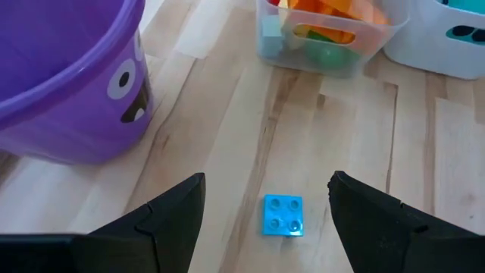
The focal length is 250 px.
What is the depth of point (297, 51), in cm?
25.8
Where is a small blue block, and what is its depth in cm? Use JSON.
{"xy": [283, 205], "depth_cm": 20.3}
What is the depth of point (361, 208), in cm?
7.8
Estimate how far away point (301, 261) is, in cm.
20.6
